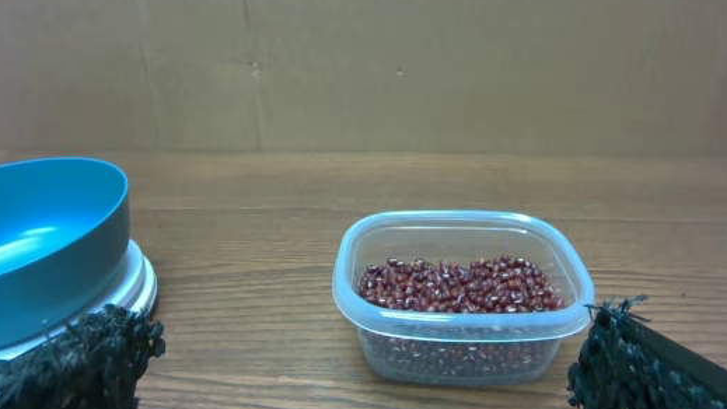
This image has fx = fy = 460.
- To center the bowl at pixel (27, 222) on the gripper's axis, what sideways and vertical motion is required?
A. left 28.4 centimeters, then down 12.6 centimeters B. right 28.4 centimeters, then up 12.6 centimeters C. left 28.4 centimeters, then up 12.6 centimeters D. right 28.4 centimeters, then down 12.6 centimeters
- A.
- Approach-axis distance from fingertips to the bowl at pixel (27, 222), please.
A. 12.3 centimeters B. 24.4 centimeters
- B.
